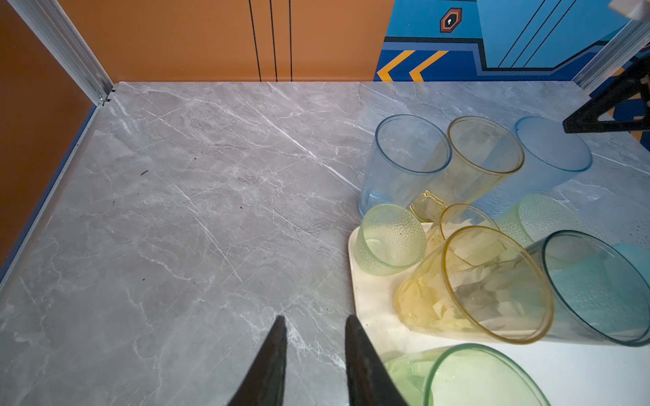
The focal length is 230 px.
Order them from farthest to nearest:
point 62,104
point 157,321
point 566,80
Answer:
point 566,80 → point 62,104 → point 157,321

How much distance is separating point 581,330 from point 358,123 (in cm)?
39.4

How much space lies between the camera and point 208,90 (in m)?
0.484

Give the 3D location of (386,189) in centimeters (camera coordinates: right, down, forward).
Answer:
(8.0, -1.1, 26.5)

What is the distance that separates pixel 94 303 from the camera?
0.905ft

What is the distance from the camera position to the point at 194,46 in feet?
1.534

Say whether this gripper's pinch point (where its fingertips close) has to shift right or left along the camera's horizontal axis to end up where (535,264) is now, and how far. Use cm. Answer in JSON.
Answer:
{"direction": "right", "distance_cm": 18.0}

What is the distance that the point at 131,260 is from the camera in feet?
0.998

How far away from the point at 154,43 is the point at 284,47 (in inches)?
10.07

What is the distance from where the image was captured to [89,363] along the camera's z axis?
0.814ft

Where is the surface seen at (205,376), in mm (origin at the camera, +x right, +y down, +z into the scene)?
(-121, 181, 249)

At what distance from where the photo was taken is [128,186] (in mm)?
357

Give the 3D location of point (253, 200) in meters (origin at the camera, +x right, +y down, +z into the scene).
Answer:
(-0.100, 0.003, 0.360)

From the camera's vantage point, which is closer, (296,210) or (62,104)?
(296,210)

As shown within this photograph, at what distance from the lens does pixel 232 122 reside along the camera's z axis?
442 millimetres

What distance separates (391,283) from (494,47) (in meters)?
0.594

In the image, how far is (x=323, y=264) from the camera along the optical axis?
0.317m

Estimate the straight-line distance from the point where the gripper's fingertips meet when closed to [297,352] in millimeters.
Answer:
207

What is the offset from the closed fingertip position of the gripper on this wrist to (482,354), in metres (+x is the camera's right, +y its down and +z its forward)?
(0.114, 0.048, 0.061)

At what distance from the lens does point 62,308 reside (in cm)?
27.1

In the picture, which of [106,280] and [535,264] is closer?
[535,264]

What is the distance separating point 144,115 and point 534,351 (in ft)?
2.284

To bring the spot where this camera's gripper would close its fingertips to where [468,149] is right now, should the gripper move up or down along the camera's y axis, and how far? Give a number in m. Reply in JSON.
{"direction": "up", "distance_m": 0.110}

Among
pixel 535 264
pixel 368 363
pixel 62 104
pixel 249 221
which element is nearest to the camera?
pixel 368 363

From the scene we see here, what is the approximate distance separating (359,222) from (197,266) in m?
0.236

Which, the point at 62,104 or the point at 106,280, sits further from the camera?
the point at 62,104

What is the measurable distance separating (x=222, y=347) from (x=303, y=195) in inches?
8.52
